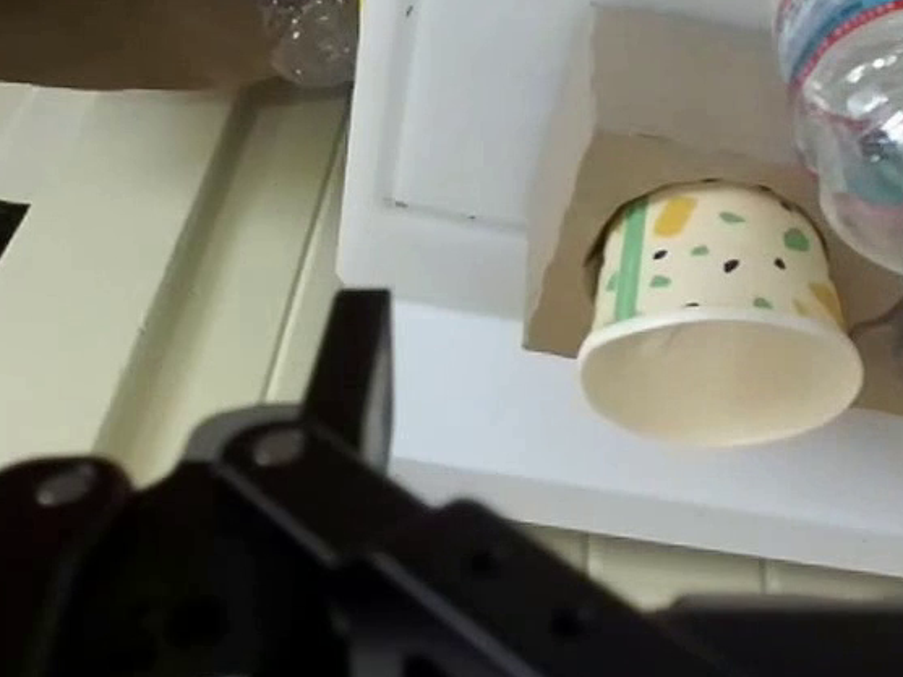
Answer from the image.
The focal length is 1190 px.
[request] Which direction, right or left, would you tug the cup to get it nearer the middle of the image?
A) right
B) left
[reply] B
[request] If you ran np.fliplr on the photo, which side would the cup appear on, right or left?
A) left
B) right
[reply] A
